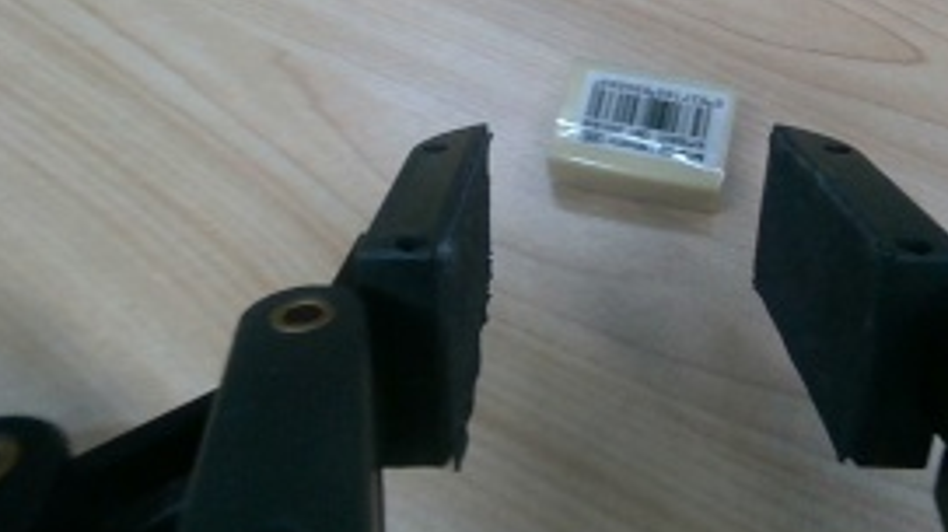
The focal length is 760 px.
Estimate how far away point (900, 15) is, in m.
0.159
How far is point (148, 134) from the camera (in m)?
0.162
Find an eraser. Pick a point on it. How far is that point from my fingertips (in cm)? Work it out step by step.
Where the fingertips would meet: pixel (611, 201), depth ≈ 11.2 cm
Eraser: pixel (641, 145), depth ≈ 13.8 cm
Forward = object depth − fingertip depth = 13.8 − 11.2 = 2.6 cm
Right of the fingertips ≈ 0.7 cm
Down from the fingertips ≈ -0.9 cm
Distance = √(forward² + right² + down²) = √(2.6² + 0.7² + (-0.9)²) = 2.8 cm
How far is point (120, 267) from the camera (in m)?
0.149
